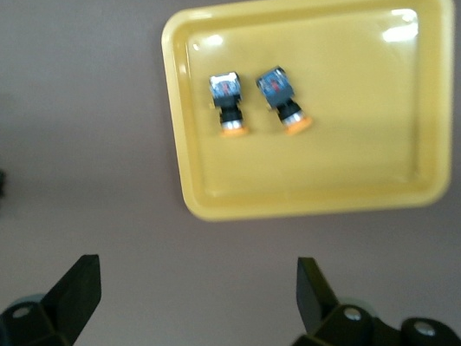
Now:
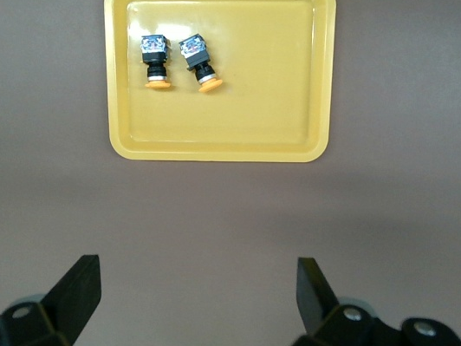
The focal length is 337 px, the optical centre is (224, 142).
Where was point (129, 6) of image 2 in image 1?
[190, 41]
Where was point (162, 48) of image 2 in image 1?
[237, 90]
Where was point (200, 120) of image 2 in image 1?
[285, 164]
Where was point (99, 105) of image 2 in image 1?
[165, 159]
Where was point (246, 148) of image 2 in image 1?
[344, 193]
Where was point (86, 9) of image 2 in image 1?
[139, 49]
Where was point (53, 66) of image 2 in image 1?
[108, 120]
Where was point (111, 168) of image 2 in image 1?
[185, 228]
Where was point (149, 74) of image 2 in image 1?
[222, 119]
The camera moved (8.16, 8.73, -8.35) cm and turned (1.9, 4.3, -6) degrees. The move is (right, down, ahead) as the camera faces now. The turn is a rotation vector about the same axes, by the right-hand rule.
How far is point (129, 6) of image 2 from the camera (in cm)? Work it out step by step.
Match in image 1: (190, 41)
Lens distortion: small
Without the rotation = (190, 41) rotated by (-1.9, -4.3, 6) degrees = (175, 48)
Parallax in x = 175 - 129 = 46 px
Pixels from centre = 175 - 224 = -49 px
Depth = (focal length * move right - pixels from centre * move ahead) / parallax = (337 * 8.16 - (-49) * (-8.35)) / 46 = (2749.92 - 409.15) / 46 = 2340.77 / 46 = 50.9 cm
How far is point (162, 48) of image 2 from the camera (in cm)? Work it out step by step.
Match in image 1: (237, 90)
Lens distortion: small
Without the rotation = (237, 90) rotated by (-1.9, -4.3, 6) degrees = (216, 102)
Parallax in x = 216 - 162 = 54 px
Pixels from centre = 216 - 224 = -8 px
Depth = (focal length * move right - pixels from centre * move ahead) / parallax = (337 * 8.16 - (-8) * (-8.35)) / 54 = (2749.92 - 66.8) / 54 = 2683.12 / 54 = 49.7 cm
